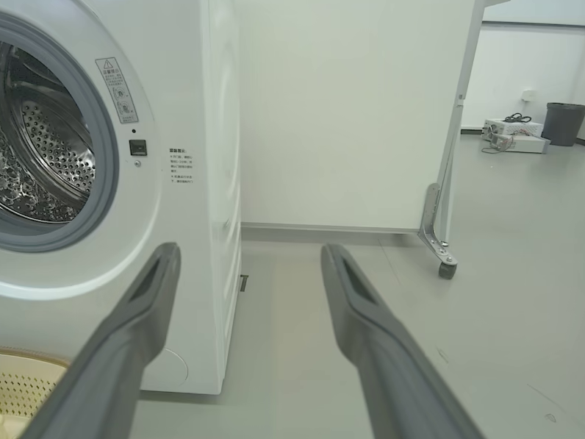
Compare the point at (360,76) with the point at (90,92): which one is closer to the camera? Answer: the point at (90,92)
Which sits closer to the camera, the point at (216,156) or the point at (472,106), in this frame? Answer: the point at (216,156)
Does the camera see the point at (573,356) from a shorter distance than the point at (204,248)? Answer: no
